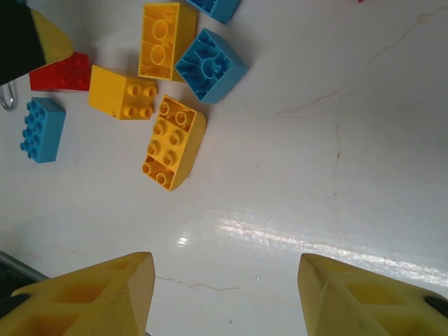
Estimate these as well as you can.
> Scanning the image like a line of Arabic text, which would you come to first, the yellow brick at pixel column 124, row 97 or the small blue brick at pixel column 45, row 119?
the yellow brick
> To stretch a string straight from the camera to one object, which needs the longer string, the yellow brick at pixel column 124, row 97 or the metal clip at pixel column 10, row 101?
the metal clip
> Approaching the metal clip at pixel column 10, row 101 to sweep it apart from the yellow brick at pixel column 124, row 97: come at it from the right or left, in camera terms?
right
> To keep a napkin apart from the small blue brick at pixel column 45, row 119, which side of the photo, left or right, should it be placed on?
right
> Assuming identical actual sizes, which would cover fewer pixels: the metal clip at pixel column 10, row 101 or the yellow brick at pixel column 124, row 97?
the metal clip
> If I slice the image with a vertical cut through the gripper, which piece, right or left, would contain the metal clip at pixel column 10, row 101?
left
